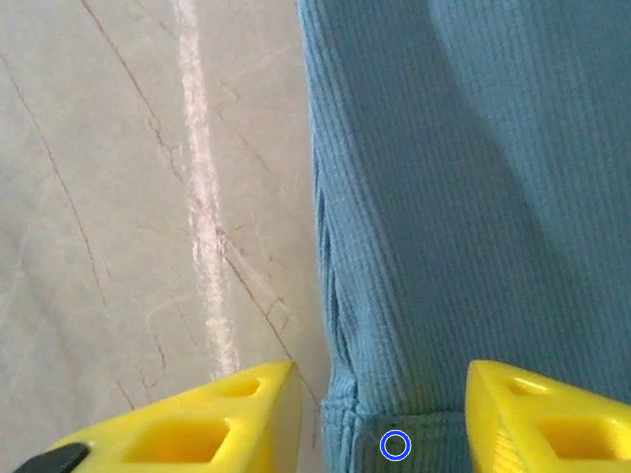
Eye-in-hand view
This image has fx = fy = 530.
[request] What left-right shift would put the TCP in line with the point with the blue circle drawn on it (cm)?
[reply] Right: 0.3 cm.
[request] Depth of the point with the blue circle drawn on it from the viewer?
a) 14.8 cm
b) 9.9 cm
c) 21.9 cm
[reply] b
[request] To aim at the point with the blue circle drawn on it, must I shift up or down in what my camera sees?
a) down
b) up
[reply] a
